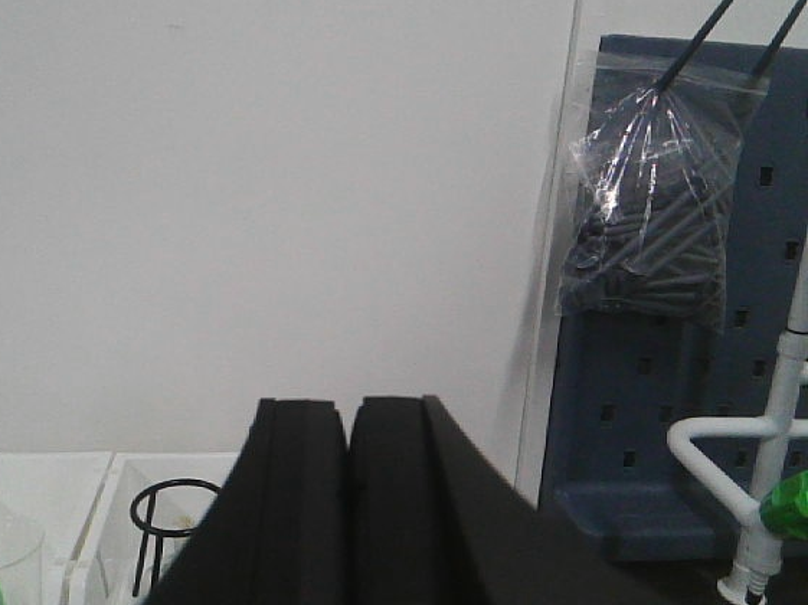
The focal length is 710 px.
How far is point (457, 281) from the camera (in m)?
0.79
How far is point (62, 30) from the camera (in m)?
0.69
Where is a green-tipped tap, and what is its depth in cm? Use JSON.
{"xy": [784, 509], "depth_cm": 49.4}
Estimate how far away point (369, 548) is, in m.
0.08
